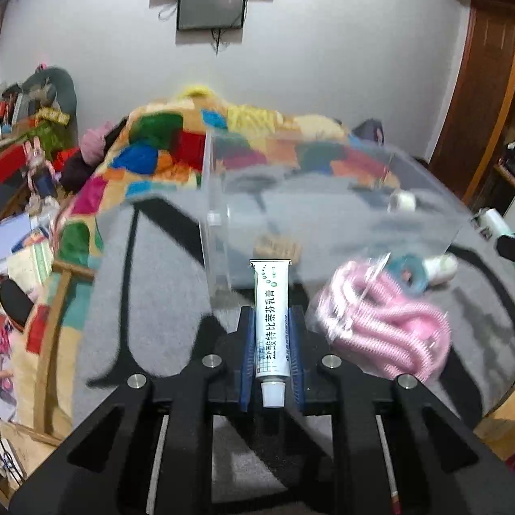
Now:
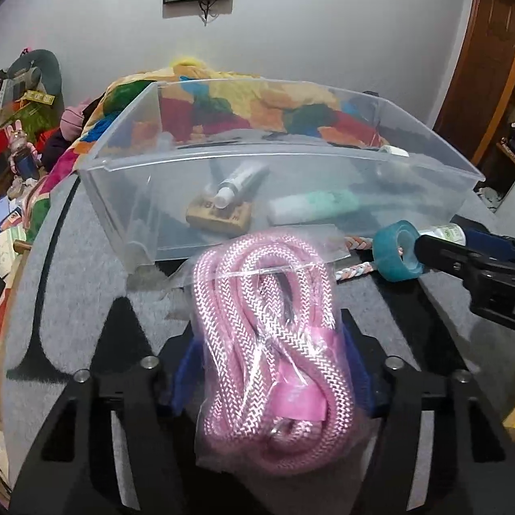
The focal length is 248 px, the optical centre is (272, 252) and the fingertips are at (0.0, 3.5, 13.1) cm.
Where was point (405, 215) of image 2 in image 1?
[411, 248]
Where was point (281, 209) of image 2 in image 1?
[321, 245]
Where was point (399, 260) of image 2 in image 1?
[406, 283]
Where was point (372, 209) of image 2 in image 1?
[385, 243]
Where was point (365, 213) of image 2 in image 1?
[379, 245]
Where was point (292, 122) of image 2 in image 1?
[305, 156]
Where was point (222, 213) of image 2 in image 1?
[284, 249]
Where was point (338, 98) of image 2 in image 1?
[346, 130]
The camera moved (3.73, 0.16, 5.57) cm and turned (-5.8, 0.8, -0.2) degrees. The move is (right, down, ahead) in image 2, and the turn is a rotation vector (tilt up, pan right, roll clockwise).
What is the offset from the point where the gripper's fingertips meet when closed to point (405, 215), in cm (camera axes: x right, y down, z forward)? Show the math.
In image 1: (411, 248)
Lens distortion: too large to triangulate
Depth by eye ~ 15.3 cm
Right of the camera ~ 9.2 cm
Down from the camera ~ -2.6 cm
From the fingertips = (right, down, depth) - fingertips = (9.2, -2.6, 15.3) - (0.0, 3.5, 13.1) = (9.2, -6.1, 2.2) cm
Between the fingers? no
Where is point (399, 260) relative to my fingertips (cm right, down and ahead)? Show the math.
In image 1: (406, 283)
Lens distortion: too large to triangulate
Depth by eye ~ 13.6 cm
Right of the camera ~ 7.6 cm
Down from the camera ~ 0.5 cm
From the fingertips = (right, down, depth) - fingertips = (7.6, 0.5, 13.6) - (0.0, 3.5, 13.1) = (7.6, -3.0, 0.5) cm
Between the fingers? no
